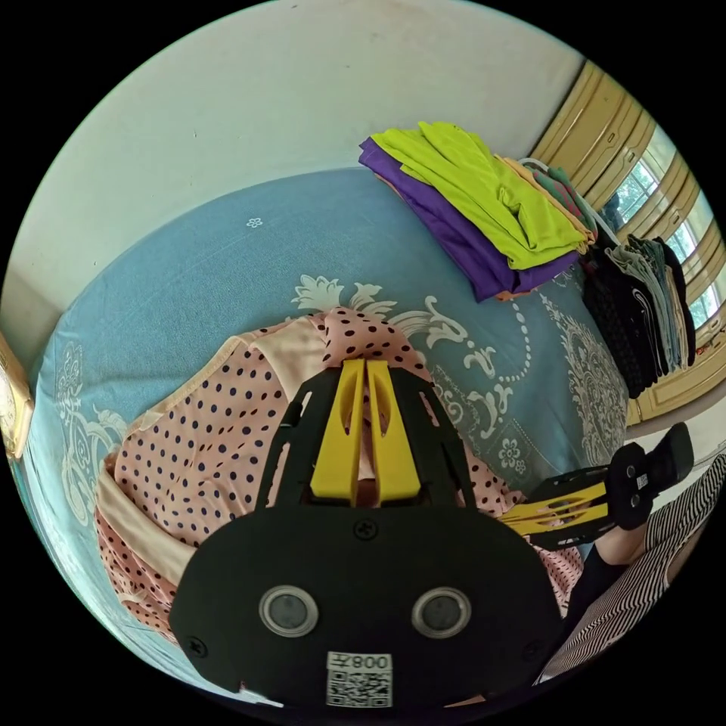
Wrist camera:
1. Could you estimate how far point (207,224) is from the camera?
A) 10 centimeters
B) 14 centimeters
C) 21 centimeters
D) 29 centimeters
C
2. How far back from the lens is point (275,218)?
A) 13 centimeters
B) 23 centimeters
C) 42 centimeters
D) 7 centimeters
B
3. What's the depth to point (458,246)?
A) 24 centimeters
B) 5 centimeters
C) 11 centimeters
A
